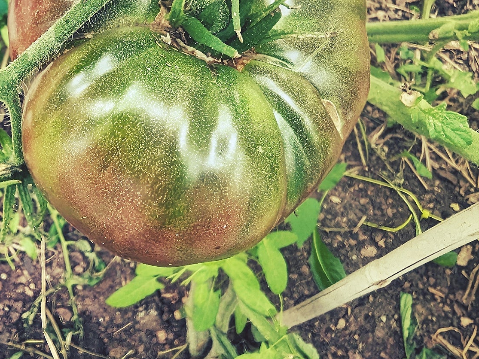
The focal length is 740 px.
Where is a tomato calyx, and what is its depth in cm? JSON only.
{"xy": [224, 22], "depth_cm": 20.3}
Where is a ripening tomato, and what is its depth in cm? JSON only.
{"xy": [175, 105], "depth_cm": 19.3}
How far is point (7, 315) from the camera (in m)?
0.32
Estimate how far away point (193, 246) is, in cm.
19.6
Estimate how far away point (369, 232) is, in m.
0.35
